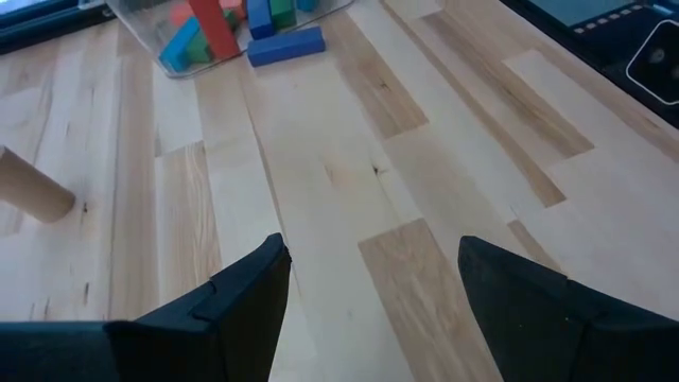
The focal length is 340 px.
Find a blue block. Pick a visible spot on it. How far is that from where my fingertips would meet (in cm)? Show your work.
Where the fingertips would meet: at (374, 254), depth ≈ 11.0 cm
Blue block: at (300, 42), depth ≈ 33.3 cm
Ahead = object depth − fingertip depth = 33.3 − 11.0 = 22.3 cm
Right of the fingertips ≈ -5.1 cm
Down from the fingertips ≈ -16.7 cm
Distance = √(ahead² + right² + down²) = √(22.3² + (-5.1)² + (-16.7)²) = 28.3 cm
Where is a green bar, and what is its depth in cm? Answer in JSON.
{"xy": [283, 16], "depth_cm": 36.8}
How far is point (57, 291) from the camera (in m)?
0.234
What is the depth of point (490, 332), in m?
0.088
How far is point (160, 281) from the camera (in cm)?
22.6
